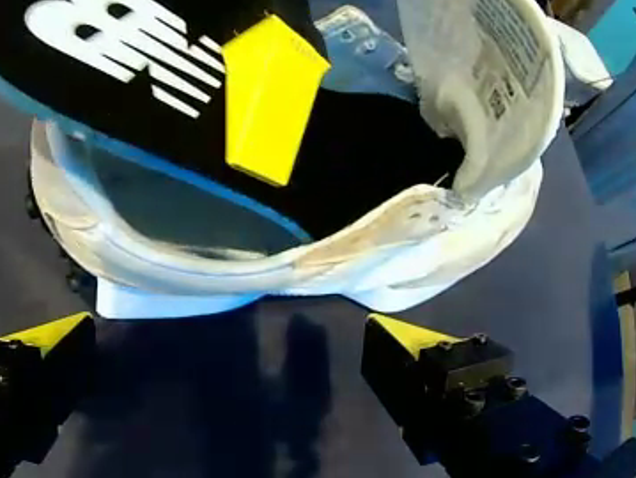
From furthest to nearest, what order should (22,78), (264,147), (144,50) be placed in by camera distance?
1. (264,147)
2. (144,50)
3. (22,78)

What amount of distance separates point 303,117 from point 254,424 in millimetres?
157

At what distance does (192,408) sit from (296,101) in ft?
0.52

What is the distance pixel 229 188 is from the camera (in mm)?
84

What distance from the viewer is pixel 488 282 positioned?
9.91 inches

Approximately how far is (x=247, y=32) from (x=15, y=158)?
186mm

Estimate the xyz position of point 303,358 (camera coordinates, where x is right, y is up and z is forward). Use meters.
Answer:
(-0.005, -0.065, 0.198)

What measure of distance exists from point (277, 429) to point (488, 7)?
20.1 centimetres

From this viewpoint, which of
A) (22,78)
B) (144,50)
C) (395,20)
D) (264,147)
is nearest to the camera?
(22,78)

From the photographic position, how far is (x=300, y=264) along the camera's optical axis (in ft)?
0.39

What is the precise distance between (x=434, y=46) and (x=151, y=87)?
0.10m

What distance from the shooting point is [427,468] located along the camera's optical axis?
202 mm

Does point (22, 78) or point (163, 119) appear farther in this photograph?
point (163, 119)

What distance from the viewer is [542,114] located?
0.08 m

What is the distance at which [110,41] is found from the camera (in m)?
0.06

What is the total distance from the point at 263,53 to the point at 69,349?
0.317 ft

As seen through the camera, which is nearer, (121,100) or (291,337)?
(121,100)

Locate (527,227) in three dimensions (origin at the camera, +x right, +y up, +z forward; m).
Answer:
(0.178, 0.002, 0.282)

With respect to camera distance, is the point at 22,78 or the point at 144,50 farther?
the point at 144,50

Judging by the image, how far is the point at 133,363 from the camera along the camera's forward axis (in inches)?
6.60

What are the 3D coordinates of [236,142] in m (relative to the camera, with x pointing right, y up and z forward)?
(-0.019, 0.022, 0.084)

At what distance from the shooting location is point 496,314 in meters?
0.25

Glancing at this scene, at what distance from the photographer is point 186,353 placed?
0.18 m
